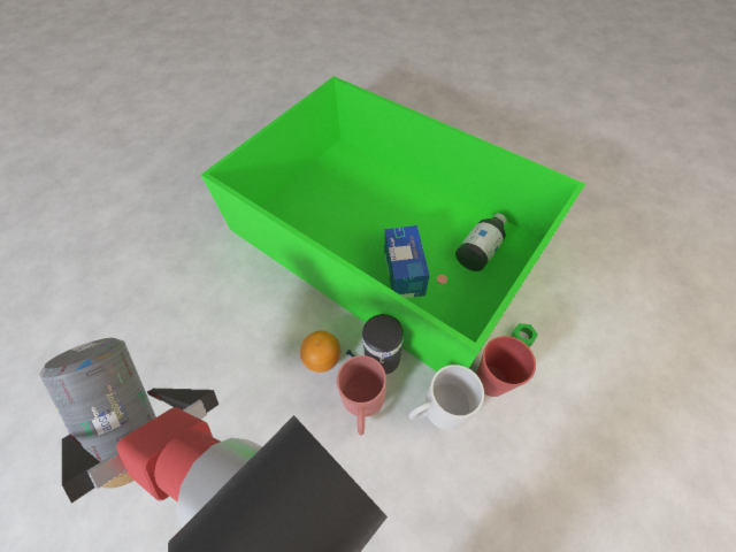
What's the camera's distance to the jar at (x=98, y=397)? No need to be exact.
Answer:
392 millimetres
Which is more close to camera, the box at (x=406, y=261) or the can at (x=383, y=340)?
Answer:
the can
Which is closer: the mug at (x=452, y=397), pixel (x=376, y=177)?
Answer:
the mug at (x=452, y=397)
